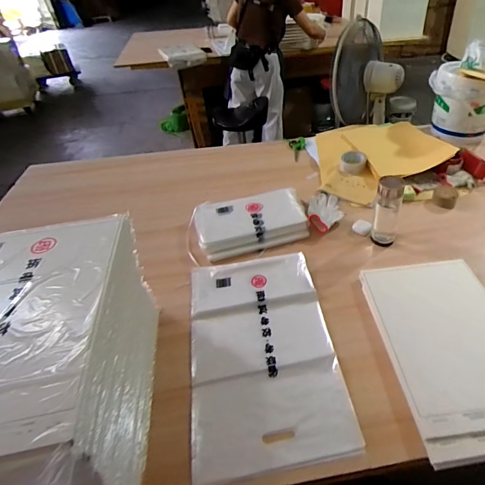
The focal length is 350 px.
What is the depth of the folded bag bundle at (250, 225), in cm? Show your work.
Endpoints: (196, 236), (304, 209)
True span ≈ 33.2 cm
Span in the image = √((304 − 196)² + (236 − 209)²) = 111 px
Depth = focal length × true span ÷ span in the image = 350 × 33.2 ÷ 111 = 104.7 cm
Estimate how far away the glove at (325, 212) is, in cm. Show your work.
Endpoints: (310, 223), (338, 198)
True span ≈ 11.7 cm
Span in the image = √((338 − 310)² + (223 − 198)²) = 38 px
Depth = focal length × true span ÷ span in the image = 350 × 11.7 ÷ 38 = 107.8 cm
